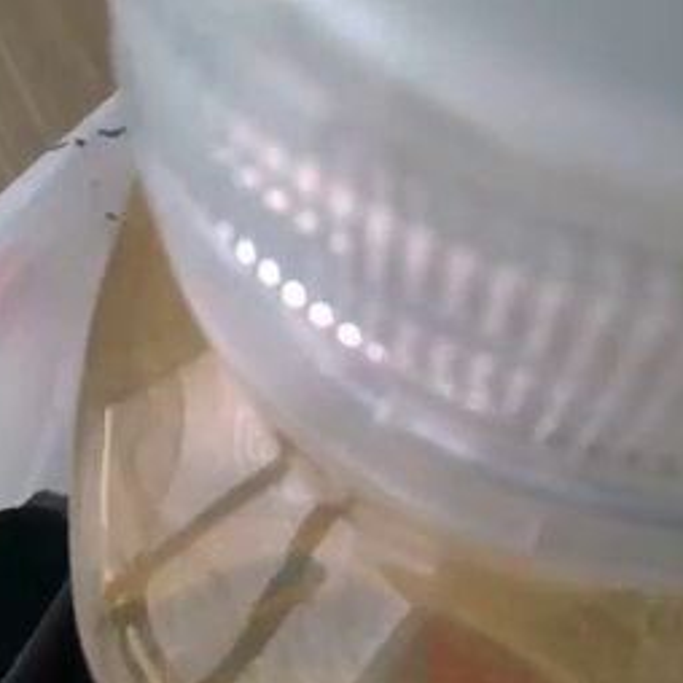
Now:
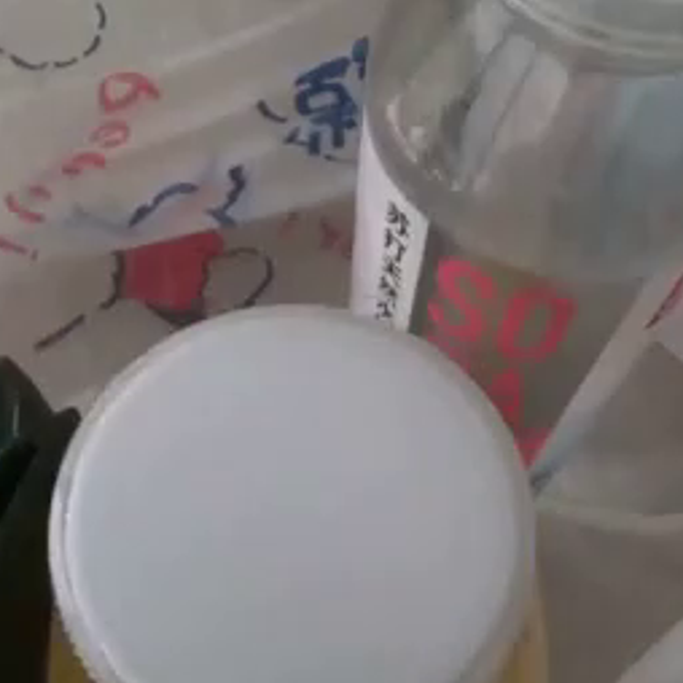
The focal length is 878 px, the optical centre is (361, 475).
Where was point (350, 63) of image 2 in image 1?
hidden
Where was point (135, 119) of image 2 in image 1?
hidden
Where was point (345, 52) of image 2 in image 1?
hidden
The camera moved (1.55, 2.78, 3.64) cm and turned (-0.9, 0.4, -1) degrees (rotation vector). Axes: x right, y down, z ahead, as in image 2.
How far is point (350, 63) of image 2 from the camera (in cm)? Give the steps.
Same point in image 1: hidden, so can't triangulate
Depth ≈ 25.5 cm
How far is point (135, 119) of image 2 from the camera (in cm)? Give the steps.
Same point in image 1: hidden, so can't triangulate
Depth ≈ 24.2 cm
